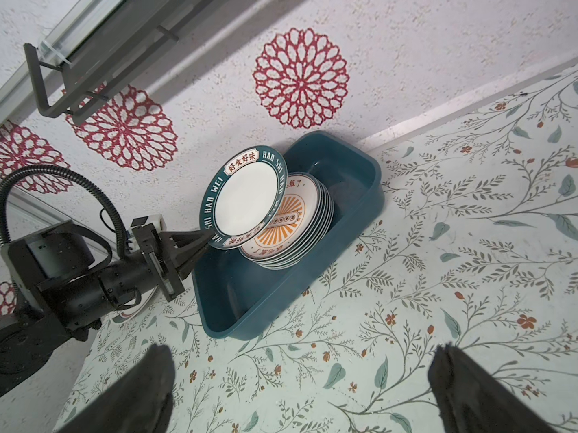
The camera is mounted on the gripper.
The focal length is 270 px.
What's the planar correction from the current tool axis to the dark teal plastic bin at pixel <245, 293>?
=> left: 0.112m, then down: 0.268m
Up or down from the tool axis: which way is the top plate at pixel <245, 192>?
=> down
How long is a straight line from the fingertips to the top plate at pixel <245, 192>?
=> ~0.402m
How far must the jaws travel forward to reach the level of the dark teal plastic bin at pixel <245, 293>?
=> ~0.316m
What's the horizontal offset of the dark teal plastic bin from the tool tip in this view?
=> left: 0.112m
